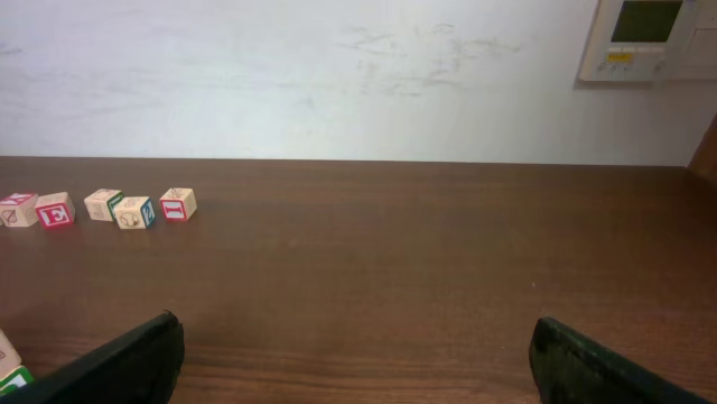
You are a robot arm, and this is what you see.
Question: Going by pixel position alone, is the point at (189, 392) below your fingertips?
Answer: Yes.

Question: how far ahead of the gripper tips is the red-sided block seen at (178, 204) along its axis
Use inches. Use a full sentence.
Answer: To be level with the red-sided block seen at (178, 204), the gripper must still advance 13.1 in.

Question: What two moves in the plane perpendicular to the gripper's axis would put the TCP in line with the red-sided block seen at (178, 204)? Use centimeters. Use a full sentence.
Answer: The sideways and vertical offset from the gripper's axis to the red-sided block seen at (178, 204) is 22.1 cm to the left and 12.0 cm down.

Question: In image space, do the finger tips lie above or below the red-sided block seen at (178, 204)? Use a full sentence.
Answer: The finger tips appear below the red-sided block seen at (178, 204) in the picture.

